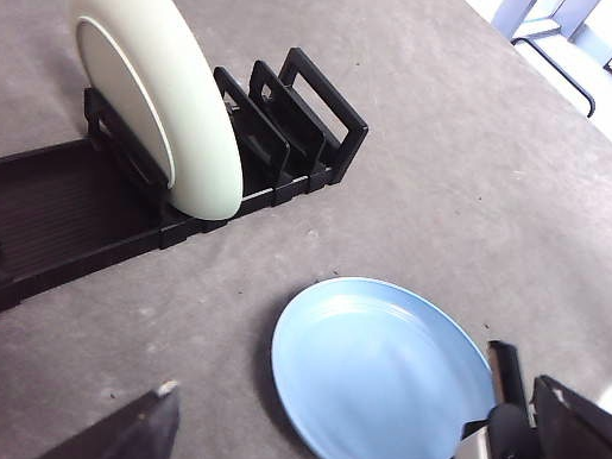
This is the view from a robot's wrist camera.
(1) What's the left-right separation from the fingertips to the plate at (378, 396)?
Solution: 1.6 cm to the right
(2) fingertips to the black rack at (134, 206), forward component along the gripper's pointing direction only?
Solution: approximately 33.3 cm
(3) Quick one: depth of the plate at (378, 396)?
Solution: approximately 44.6 cm
(4) in my own camera frame should I move up or down so I'm pointing straight at the plate at (378, 396)
Solution: down
(5) How far laterally do the gripper fingers have to travel to be aligned with the black rack at (134, 206)?
Solution: 18.6 cm to the left
